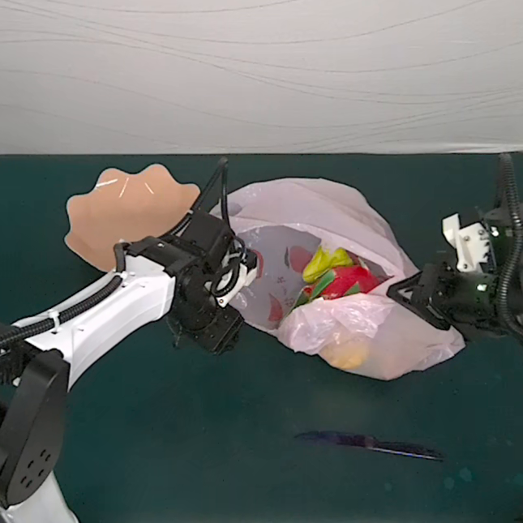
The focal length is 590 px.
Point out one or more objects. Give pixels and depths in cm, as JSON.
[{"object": "dark purple knife", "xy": [387, 446], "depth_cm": 87.2}]
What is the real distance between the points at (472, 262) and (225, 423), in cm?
44.4
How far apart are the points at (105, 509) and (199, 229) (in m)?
0.411
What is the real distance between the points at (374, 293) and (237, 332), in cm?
19.7
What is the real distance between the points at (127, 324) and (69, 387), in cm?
11.1
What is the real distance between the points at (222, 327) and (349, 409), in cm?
26.4
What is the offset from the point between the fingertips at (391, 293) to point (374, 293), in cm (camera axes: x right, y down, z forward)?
-1.9, 0.2, 1.0
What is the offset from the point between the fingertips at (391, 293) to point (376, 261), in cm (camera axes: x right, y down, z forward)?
-1.4, -3.8, 2.0
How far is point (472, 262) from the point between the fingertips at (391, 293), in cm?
11.0
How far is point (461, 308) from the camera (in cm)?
63.4
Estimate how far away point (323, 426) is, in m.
0.894
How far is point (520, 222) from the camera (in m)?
0.554
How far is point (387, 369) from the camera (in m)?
0.876
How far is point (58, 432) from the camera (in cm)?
49.0
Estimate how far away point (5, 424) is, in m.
0.462
